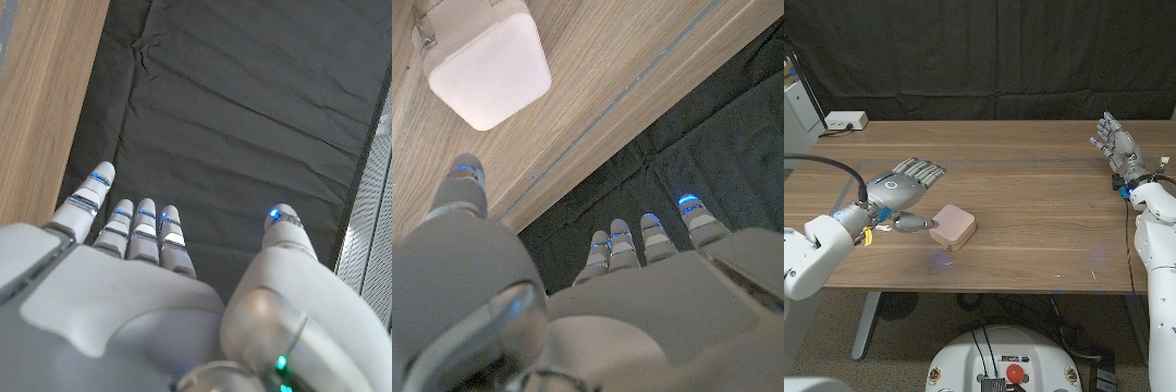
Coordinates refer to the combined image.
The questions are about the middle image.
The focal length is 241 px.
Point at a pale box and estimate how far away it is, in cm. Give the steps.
Location: (487, 66)
Edge pixels: (425, 77), (540, 43)
Size in pixels = √((540 − 425)² + (77 − 43)²) = 120 px
Real size ≈ 10.0 cm
Depth = focal length × real size ÷ size in pixels = 241 × 10.0 ÷ 120 = 20.1 cm
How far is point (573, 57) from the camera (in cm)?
32.4
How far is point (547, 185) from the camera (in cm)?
70.6
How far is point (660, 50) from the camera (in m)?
0.414
